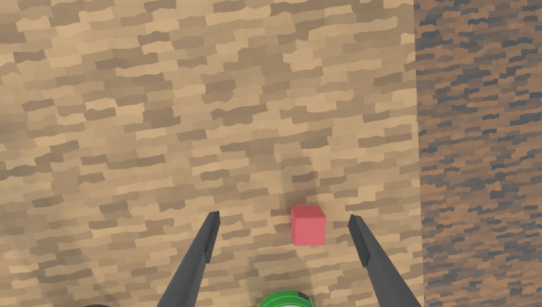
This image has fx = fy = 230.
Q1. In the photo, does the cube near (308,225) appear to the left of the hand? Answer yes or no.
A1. No

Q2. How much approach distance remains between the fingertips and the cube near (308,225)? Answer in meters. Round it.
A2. Around 0.09 m

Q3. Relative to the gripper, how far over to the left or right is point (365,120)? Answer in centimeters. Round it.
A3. Right 10 cm

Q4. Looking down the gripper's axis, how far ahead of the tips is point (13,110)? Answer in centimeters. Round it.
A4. Around 14 cm

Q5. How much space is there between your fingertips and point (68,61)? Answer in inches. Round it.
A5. Around 12 in

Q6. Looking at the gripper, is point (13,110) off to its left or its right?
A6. Left

